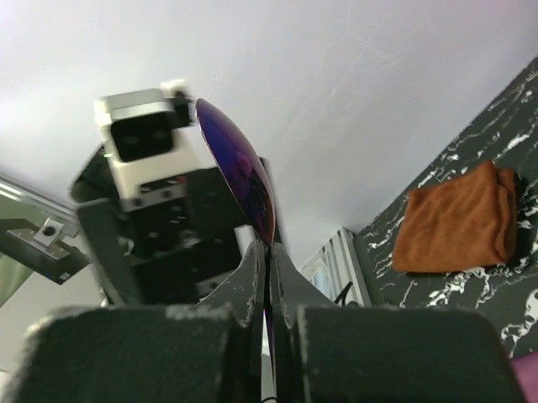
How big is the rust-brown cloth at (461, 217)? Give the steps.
True size ≈ 16.5 cm
Edges: (405, 217), (515, 217)
Size in pixels = 515 - 405 = 110 px
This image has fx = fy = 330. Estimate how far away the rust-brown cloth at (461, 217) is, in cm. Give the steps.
Distance from the camera = focal length × true size / size in pixels = 330 × 16.5 / 110 = 49.5 cm
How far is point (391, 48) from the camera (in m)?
0.559
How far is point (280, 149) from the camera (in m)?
0.672
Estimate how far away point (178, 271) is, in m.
0.235
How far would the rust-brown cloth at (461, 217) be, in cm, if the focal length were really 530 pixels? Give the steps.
Distance from the camera = focal length × true size / size in pixels = 530 × 16.5 / 110 = 79.5 cm
